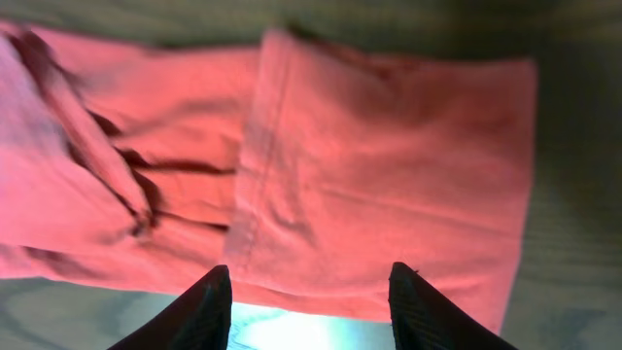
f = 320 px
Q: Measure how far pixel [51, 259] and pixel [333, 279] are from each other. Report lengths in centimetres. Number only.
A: 20.3
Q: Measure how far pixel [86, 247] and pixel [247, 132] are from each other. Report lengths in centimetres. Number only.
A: 13.6
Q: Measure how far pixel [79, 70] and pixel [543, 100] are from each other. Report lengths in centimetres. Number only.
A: 32.6
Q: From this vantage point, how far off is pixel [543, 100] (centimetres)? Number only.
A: 20.6
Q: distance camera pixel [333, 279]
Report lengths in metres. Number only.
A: 0.209
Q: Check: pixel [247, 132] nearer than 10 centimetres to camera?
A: No
